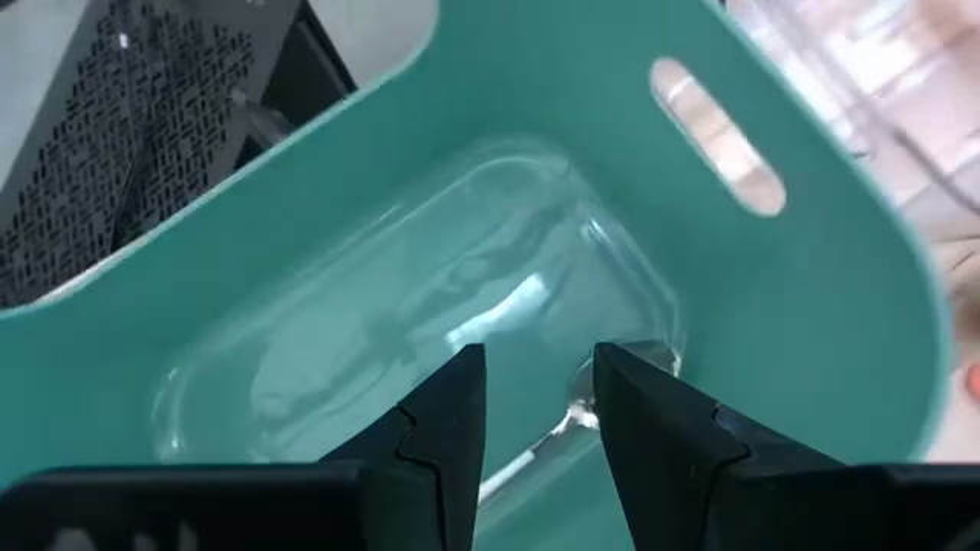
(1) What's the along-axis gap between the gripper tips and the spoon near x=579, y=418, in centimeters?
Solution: 9.4 centimeters
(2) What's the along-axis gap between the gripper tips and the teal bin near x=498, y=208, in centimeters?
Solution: 14.2 centimeters
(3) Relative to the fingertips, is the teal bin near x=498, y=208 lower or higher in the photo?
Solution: higher
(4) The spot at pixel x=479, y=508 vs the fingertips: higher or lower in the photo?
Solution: lower
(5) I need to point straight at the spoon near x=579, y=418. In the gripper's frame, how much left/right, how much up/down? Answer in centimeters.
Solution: right by 2.8 centimeters; down by 8.1 centimeters
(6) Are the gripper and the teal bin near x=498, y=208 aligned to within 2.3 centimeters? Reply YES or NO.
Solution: YES
